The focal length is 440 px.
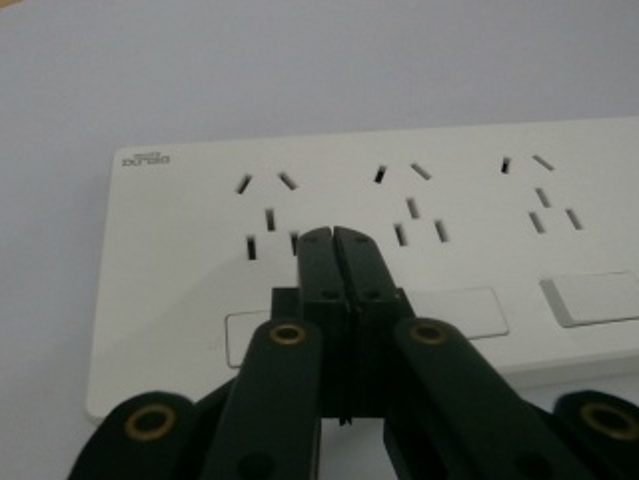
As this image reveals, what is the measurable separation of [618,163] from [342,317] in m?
0.13

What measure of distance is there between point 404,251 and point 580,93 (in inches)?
5.99

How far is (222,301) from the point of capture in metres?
0.11

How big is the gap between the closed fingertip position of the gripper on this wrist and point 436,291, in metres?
0.03

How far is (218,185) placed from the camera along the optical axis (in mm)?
133

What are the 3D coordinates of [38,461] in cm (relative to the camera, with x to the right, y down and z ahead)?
(-7.5, 5.9, 10.9)

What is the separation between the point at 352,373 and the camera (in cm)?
8.2

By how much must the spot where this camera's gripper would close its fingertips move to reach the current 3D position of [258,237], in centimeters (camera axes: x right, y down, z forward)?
(-1.9, -0.8, 1.1)

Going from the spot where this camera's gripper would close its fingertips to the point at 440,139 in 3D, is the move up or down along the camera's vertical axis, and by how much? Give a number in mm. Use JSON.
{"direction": "up", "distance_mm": 42}

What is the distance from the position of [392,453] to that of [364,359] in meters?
0.02

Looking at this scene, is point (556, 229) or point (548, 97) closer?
point (556, 229)

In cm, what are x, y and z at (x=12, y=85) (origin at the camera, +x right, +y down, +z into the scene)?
(-13.7, -6.9, 18.3)

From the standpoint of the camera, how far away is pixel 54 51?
19.7cm

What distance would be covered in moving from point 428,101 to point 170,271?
144 mm

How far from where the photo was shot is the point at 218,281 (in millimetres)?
116

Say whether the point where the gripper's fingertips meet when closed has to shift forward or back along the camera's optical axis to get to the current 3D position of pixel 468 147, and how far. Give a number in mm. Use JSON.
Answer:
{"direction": "forward", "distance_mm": 39}

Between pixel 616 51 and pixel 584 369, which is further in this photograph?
pixel 616 51

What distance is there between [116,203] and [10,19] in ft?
0.53

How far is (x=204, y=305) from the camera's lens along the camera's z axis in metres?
0.11

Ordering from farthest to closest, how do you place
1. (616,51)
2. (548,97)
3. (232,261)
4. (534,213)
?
(616,51) → (548,97) → (534,213) → (232,261)

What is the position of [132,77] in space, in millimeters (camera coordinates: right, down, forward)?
(-86, -75, 192)

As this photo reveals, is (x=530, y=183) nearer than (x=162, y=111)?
Yes

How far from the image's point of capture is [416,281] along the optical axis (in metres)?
0.12

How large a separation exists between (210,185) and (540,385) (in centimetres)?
10.4

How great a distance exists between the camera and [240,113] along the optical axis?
18.6 centimetres

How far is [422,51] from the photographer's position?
223 millimetres

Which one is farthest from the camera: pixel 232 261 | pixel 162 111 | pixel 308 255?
pixel 162 111
